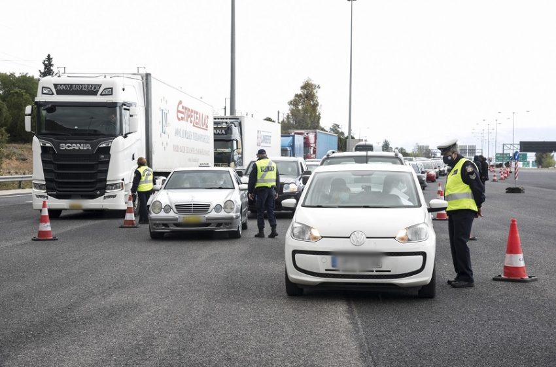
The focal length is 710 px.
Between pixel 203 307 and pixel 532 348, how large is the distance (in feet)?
10.4

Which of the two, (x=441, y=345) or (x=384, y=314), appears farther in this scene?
(x=384, y=314)

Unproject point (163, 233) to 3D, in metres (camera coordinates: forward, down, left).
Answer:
(13.91, 0.99, 2.25)

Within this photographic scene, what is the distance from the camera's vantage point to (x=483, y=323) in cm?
638

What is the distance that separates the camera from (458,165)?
8.54 m

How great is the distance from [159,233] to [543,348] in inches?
362

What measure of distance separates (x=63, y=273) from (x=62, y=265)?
852mm

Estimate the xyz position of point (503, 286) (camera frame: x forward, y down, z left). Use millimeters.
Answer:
(8320, 1214, -2663)

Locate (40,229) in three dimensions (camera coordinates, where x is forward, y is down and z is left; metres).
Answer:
(13.38, 0.87, 4.49)

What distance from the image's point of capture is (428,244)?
23.8ft

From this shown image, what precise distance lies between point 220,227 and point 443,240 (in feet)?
14.0

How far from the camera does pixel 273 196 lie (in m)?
14.2

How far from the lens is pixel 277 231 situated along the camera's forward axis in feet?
49.2

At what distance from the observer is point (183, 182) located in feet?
48.5

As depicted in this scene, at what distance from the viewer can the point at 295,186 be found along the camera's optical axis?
19.0 meters

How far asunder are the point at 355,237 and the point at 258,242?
595cm

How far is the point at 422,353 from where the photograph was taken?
5.34 meters

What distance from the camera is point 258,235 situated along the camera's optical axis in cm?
1388

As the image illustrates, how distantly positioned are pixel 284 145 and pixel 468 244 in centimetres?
3269

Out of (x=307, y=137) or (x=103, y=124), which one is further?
(x=307, y=137)

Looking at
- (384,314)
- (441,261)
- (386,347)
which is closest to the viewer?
(386,347)

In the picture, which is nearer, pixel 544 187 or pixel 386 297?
pixel 386 297

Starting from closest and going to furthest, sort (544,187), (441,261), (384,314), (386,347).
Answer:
(386,347) < (384,314) < (441,261) < (544,187)
